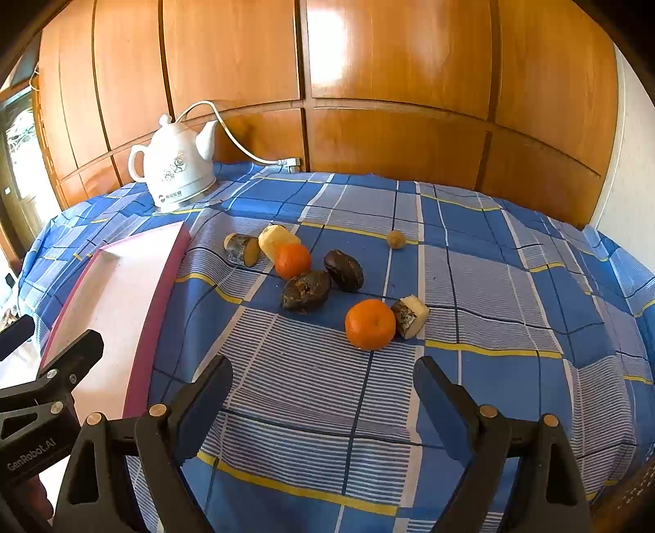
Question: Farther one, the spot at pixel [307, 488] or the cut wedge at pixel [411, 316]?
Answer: The more distant is the cut wedge at pixel [411, 316].

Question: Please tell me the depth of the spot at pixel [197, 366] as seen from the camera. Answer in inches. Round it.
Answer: Looks like 7 inches.

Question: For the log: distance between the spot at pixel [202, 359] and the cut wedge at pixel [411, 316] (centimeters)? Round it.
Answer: Looks like 18 centimeters.

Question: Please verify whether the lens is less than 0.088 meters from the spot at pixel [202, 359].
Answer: No.

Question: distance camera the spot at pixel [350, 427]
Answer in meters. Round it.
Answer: The camera is 0.15 meters from the spot at pixel [350, 427].

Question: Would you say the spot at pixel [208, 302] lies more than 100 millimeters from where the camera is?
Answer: Yes.

